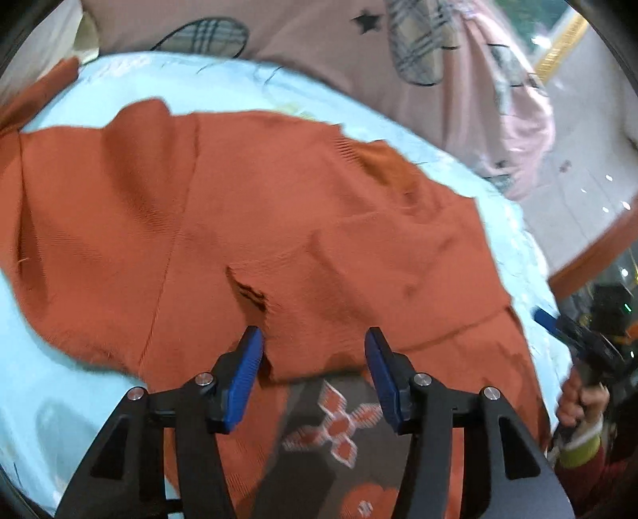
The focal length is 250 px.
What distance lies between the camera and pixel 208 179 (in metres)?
0.16

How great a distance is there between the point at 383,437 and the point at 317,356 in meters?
0.08

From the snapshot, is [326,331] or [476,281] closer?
[326,331]

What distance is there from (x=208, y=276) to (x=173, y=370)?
0.06m

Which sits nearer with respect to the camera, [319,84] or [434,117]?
[319,84]

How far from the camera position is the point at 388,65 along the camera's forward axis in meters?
0.28

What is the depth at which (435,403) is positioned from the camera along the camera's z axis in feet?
0.20

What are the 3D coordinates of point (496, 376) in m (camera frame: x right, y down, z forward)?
(0.243, 0.143, 0.241)

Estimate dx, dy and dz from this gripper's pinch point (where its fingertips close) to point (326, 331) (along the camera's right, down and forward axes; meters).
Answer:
(0.008, 0.004, 0.024)

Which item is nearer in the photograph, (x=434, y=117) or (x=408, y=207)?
(x=408, y=207)

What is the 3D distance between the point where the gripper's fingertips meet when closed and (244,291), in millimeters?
50

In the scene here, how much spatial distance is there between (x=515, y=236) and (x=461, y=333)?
53.0 centimetres

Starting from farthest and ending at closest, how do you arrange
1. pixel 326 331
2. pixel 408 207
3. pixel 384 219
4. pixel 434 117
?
pixel 434 117 > pixel 408 207 > pixel 384 219 > pixel 326 331

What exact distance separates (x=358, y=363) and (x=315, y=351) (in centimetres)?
3.4

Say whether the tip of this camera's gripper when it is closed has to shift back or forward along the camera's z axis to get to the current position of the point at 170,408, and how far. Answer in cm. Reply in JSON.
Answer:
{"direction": "back", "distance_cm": 6.7}

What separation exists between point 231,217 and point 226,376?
11.5 cm

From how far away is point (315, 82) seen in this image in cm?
29.5

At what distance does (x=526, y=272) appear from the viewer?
1.600ft

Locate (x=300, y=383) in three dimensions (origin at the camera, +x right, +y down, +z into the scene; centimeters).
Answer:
(-0.9, 6.9, 13.9)

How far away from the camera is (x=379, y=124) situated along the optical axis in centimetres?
34.9

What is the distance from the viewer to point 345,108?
0.31 m

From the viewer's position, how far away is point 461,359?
0.23 m

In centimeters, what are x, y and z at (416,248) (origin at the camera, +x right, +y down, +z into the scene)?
(10.5, -2.3, 23.9)

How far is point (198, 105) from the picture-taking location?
0.19 metres

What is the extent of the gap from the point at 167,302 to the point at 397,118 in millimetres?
462

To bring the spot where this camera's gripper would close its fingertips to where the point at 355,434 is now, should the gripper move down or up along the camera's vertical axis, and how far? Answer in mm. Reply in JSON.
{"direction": "down", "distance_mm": 74}

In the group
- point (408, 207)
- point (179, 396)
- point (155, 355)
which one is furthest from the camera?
point (408, 207)
